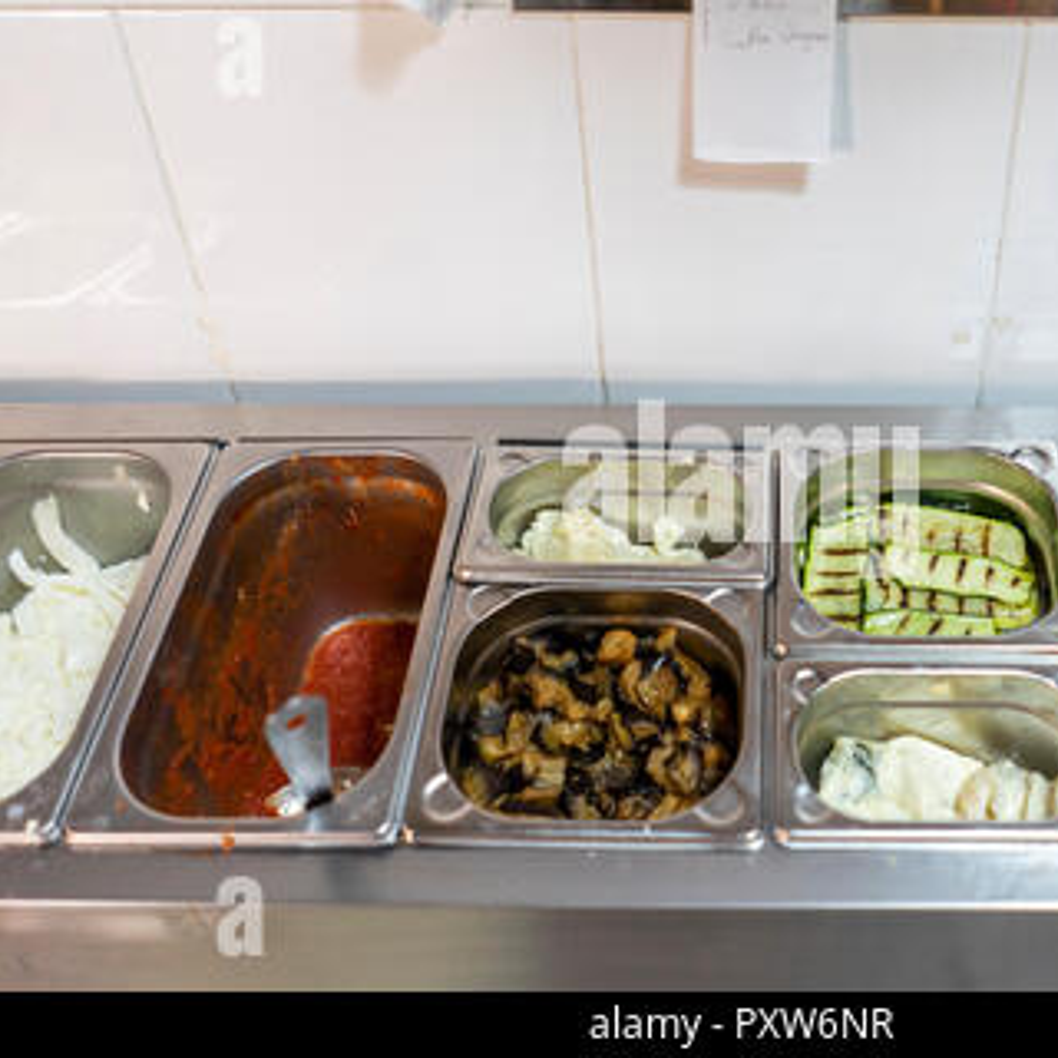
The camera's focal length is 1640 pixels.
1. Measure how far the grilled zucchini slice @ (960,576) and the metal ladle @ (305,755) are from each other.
14.4 inches
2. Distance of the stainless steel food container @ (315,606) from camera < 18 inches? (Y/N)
N
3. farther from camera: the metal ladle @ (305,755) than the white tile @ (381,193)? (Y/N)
N
